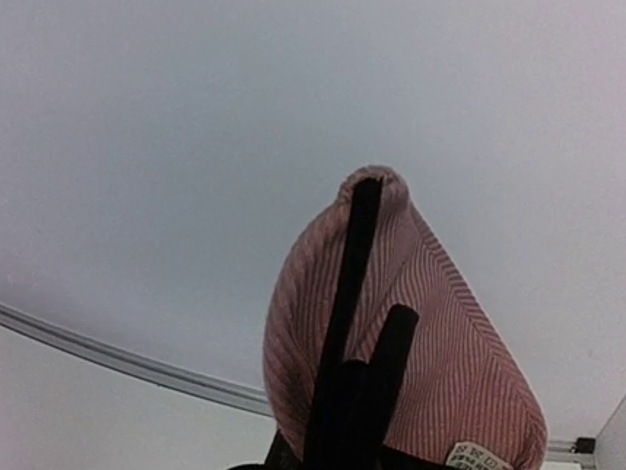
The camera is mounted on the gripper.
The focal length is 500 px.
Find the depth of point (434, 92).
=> 492 mm
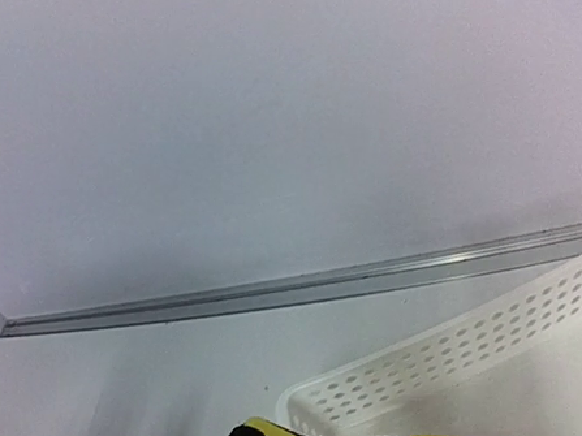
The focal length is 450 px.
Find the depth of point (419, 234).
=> 465 mm
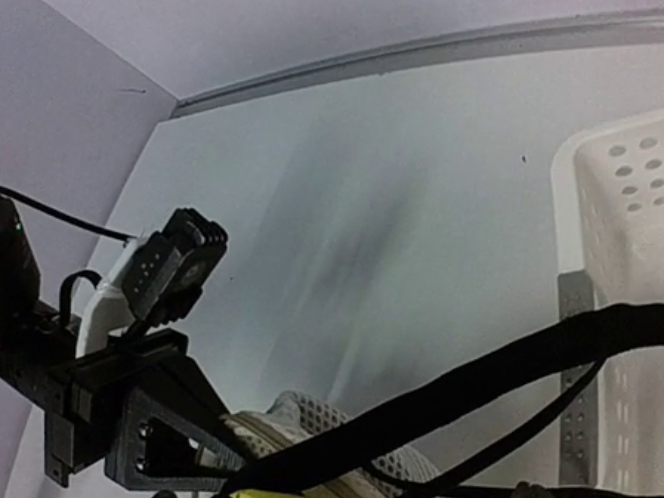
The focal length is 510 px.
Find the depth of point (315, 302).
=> 375 mm
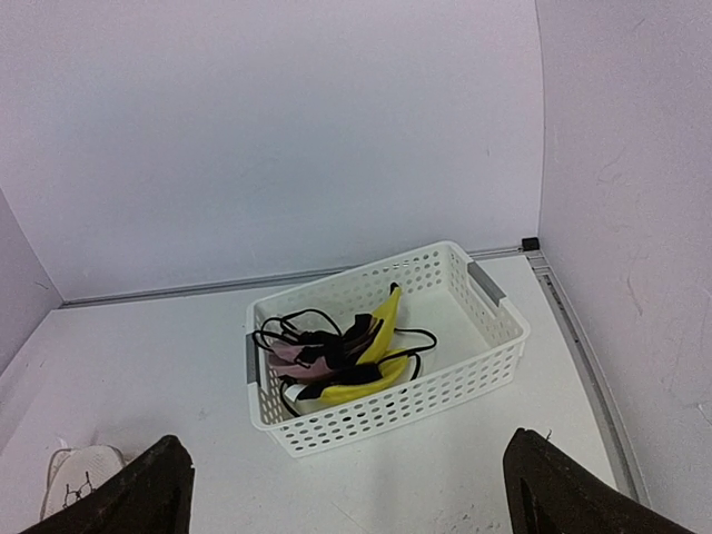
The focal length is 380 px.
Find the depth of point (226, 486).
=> 361 mm
